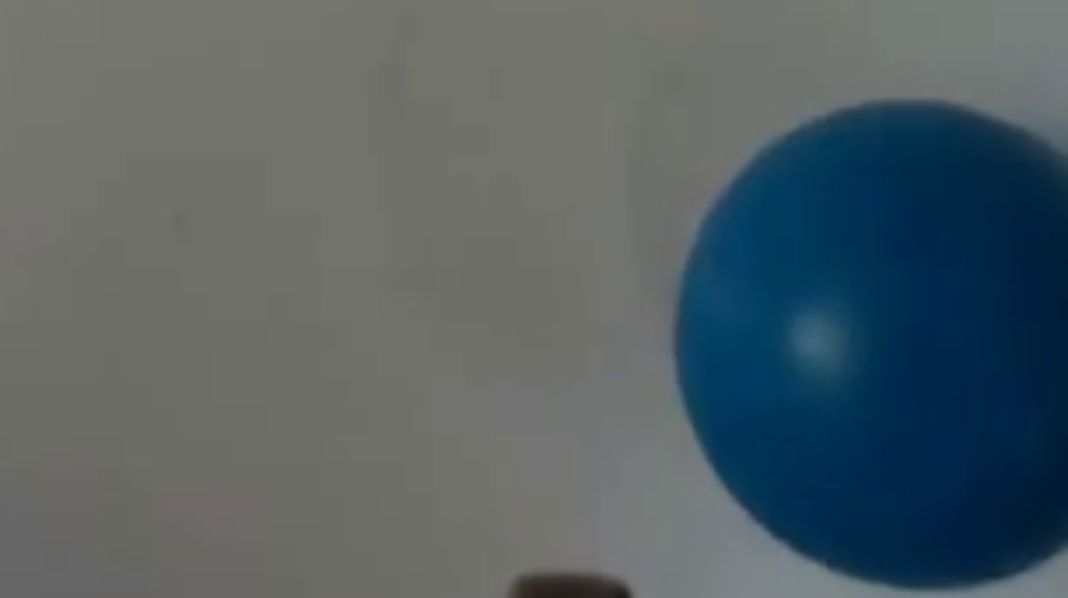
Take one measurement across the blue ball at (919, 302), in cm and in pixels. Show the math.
True size ≈ 4.2 cm
Edge pixels: (919, 103), (919, 585)
Size in pixels = 585 - 103 = 482 px
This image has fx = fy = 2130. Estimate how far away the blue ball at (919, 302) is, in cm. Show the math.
Depth = focal length · true size / size in pixels = 2130 · 4.2 / 482 = 18.6 cm
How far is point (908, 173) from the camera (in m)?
0.18
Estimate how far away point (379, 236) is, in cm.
21.8
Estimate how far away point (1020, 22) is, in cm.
21.6
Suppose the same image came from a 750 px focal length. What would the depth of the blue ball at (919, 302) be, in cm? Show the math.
Depth = focal length · true size / size in pixels = 750 · 4.2 / 482 = 6.5 cm
